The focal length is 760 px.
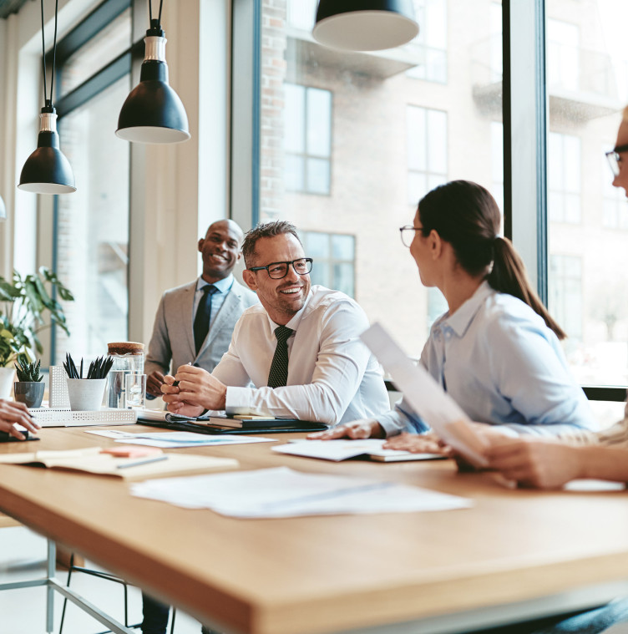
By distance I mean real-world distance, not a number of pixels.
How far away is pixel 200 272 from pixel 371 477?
3.85 metres

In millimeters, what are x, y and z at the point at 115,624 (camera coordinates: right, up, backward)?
(-612, -949, -2354)

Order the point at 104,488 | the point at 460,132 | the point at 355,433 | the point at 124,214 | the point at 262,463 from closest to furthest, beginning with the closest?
the point at 104,488 < the point at 262,463 < the point at 355,433 < the point at 460,132 < the point at 124,214

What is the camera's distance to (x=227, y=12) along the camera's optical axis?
5.18 meters

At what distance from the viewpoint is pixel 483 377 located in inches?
69.5

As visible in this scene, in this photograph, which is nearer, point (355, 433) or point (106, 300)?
point (355, 433)

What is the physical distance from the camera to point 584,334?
3.15 meters

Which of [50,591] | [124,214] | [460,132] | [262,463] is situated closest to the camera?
[262,463]

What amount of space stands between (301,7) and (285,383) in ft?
10.2

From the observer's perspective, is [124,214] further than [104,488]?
Yes

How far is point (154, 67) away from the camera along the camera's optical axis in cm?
286

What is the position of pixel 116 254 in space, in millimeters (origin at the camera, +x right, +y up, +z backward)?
(-1693, 537, -6535)

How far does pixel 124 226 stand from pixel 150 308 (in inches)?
51.6

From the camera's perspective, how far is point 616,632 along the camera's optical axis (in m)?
2.42

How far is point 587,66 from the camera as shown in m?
3.16

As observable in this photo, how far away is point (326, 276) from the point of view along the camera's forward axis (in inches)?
177

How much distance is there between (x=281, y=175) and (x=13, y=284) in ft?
9.26

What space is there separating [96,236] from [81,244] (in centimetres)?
43

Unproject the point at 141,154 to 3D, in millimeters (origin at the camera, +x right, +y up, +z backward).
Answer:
(-1334, 1253, -5898)

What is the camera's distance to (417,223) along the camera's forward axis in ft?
6.71

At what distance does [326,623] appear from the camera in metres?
0.65

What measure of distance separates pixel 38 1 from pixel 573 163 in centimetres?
588
